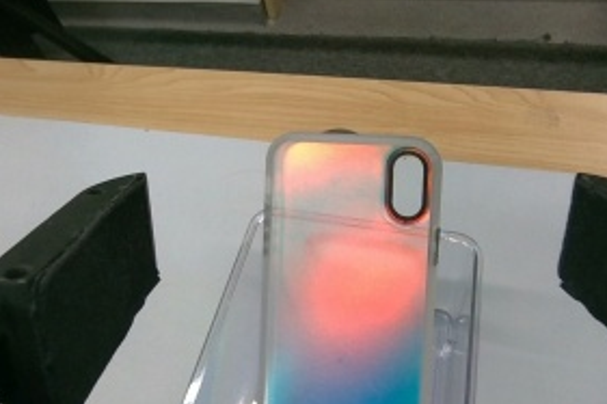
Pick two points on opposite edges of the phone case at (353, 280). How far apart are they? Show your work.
Real span ≈ 7.0 cm
Edge pixels: (267, 277), (433, 283)
Span in pixels = sqrt((433 - 267)^2 + (283 - 277)^2) = 166 px
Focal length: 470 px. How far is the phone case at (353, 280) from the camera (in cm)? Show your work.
Depth = focal length * real span / span in pixels = 470 * 7.0 / 166 = 19.8 cm
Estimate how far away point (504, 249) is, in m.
0.264
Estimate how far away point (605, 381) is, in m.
0.215
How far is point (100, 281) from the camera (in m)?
0.076
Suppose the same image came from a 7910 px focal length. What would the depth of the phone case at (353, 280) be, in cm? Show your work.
Depth = focal length * real span / span in pixels = 7910 * 7.0 / 166 = 333.6 cm
